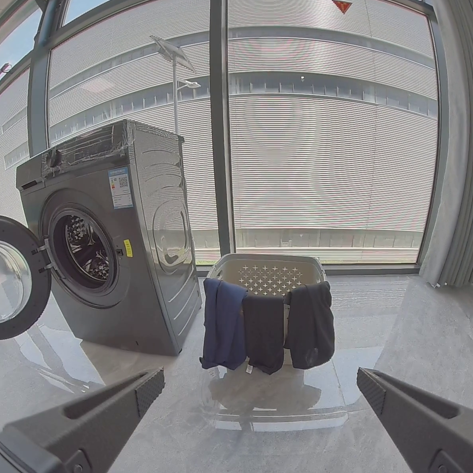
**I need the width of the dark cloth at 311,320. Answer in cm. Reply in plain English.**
13.6 centimeters

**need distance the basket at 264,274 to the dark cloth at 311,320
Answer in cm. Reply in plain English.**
Just about 33.4 centimeters.

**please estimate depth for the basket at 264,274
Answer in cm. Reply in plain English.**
About 84.8 centimeters.

